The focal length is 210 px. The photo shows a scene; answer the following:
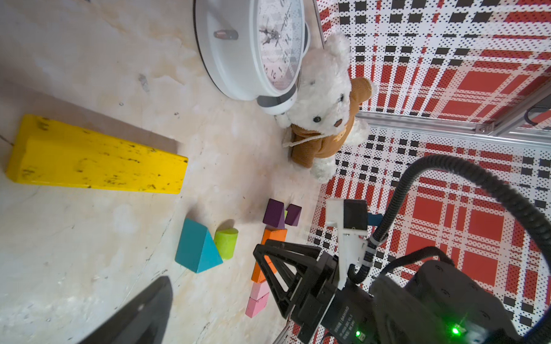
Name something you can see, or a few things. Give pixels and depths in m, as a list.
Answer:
- teddy bear (324, 93): 0.283 m
- alarm clock (248, 43): 0.156 m

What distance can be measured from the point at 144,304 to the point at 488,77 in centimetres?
69.7

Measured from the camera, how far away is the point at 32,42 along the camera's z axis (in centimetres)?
9.2

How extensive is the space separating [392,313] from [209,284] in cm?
23.1

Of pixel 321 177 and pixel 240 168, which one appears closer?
pixel 240 168

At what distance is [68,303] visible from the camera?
0.415ft

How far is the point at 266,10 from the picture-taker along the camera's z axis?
0.569ft

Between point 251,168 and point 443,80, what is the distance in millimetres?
547

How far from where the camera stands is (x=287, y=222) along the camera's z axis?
0.42 metres

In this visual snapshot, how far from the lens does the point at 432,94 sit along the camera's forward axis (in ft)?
1.88

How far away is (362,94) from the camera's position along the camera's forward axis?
386mm

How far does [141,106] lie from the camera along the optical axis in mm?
141

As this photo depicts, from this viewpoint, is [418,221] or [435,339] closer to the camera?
[435,339]

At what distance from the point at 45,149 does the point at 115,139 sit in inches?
1.15

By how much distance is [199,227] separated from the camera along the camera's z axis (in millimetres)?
192

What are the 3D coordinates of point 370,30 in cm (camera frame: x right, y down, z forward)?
(21.0, -29.4, 46.2)

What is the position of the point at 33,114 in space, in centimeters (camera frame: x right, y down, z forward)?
(-11.8, -2.6, 9.8)

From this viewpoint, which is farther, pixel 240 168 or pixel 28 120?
pixel 240 168
